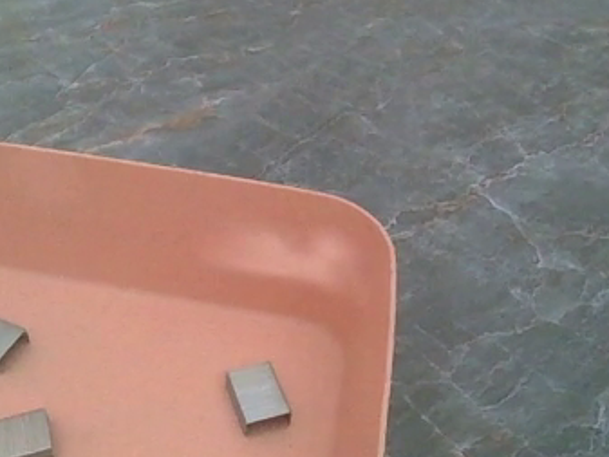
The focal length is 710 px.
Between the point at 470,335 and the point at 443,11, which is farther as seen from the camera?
the point at 443,11

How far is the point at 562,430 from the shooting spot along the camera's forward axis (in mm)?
190

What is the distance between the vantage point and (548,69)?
337 millimetres

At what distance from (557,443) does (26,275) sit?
0.523 feet

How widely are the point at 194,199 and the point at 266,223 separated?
0.020 m

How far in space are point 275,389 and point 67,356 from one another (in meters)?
0.059

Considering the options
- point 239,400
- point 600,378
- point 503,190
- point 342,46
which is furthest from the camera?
point 342,46

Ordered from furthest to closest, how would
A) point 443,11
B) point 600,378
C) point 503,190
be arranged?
point 443,11 > point 503,190 > point 600,378

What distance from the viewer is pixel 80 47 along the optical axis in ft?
1.057

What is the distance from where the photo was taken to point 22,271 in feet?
0.701

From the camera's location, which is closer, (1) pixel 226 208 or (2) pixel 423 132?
(1) pixel 226 208

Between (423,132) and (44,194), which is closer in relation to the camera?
(44,194)

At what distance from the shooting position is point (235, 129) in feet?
0.928

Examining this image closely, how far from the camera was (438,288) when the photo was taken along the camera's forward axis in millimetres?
226

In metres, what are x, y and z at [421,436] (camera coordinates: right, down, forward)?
(0.031, 0.055, 0.185)

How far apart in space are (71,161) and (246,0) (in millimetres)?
207

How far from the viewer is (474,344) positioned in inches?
8.28

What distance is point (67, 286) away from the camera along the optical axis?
211 millimetres

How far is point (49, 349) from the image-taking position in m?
0.194

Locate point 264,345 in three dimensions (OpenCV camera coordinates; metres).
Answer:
(-0.011, 0.033, 0.201)

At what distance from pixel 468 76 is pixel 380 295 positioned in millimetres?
185

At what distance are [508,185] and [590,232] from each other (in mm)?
34

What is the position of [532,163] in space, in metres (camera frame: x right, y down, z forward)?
(0.088, -0.025, 0.280)
